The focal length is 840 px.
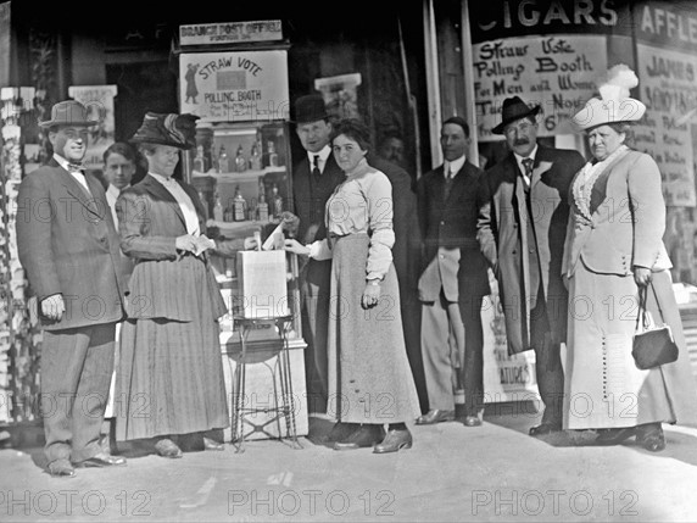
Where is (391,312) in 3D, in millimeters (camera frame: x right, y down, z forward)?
(241, 285, 4653)

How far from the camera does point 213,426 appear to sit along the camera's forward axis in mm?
4647

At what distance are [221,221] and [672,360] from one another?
2.65m

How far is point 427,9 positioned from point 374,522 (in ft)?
9.37

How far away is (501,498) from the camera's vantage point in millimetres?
4622

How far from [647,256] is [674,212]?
43cm

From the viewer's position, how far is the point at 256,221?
4648 mm

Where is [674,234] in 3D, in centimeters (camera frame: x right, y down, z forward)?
(189, -16, 486)

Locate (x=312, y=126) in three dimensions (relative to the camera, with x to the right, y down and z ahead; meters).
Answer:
(-0.20, -0.76, 4.70)

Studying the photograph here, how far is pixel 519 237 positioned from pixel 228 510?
220 centimetres

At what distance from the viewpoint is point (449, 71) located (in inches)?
188

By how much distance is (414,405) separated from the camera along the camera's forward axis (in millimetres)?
4743

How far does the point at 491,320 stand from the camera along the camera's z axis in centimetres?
481

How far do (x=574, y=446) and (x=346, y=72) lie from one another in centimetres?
249

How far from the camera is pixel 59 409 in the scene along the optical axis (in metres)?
4.58

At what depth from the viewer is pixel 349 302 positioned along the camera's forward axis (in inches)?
182

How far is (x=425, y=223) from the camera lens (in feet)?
15.5

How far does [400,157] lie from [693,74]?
6.28 feet
